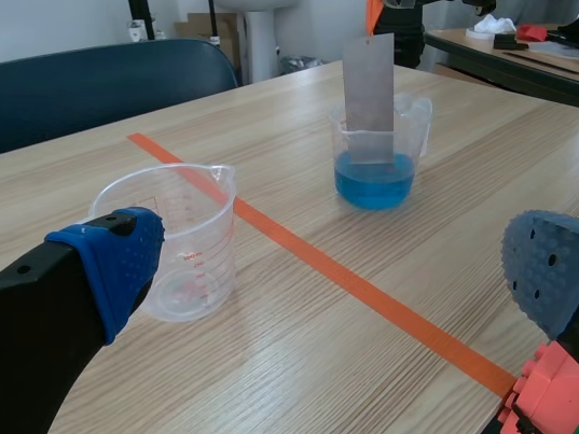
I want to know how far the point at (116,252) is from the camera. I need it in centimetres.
9.5 cm
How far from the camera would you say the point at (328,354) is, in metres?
0.275 m
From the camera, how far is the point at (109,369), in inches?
10.5 in
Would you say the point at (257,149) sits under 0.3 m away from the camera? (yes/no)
no
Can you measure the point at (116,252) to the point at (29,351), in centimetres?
2.9 cm
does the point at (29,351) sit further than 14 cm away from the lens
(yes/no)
no
